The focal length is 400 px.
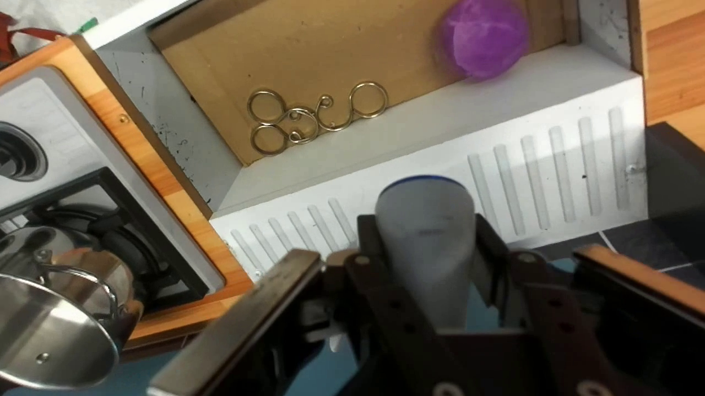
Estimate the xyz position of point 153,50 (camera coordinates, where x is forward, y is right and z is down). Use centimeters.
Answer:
(34.8, -17.2, -12.8)

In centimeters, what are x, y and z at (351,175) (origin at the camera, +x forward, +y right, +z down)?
(31.5, -0.2, -1.9)

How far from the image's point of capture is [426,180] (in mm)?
154

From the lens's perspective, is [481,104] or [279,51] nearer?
[481,104]

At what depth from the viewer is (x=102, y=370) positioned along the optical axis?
31.0cm

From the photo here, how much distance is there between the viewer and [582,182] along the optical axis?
303 mm

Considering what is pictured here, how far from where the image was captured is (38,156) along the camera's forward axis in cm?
30.0

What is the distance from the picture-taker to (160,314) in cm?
41.3

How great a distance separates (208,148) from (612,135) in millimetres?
330

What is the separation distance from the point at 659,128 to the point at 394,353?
0.921ft

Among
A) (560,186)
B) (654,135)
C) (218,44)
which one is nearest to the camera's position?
(654,135)

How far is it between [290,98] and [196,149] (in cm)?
9.8

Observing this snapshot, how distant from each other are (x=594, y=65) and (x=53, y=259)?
406 millimetres

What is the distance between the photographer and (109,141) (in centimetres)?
30.0

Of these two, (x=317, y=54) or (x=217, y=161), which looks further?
(x=217, y=161)

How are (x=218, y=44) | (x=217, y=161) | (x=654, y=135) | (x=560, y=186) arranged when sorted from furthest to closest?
1. (x=217, y=161)
2. (x=218, y=44)
3. (x=560, y=186)
4. (x=654, y=135)

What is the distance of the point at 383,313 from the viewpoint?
94 millimetres

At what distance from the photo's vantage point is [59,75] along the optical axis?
27.6cm

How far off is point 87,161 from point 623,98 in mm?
378

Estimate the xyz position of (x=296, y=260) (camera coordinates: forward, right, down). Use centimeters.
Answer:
(12.2, -1.8, 1.9)

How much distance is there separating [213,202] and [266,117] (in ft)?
0.323

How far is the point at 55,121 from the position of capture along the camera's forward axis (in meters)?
0.285

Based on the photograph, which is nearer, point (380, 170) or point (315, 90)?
point (380, 170)
